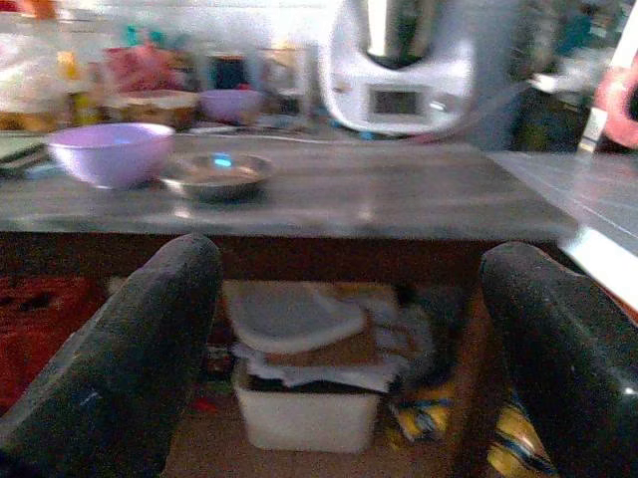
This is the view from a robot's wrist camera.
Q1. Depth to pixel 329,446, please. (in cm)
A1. approx. 92.6 cm

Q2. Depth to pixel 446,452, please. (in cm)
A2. approx. 64.2 cm

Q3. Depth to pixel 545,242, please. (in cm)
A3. approx. 41.0 cm

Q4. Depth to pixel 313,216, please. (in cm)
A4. approx. 43.2 cm

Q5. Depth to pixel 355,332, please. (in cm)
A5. approx. 90.8 cm

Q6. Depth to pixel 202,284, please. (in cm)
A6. approx. 8.8 cm

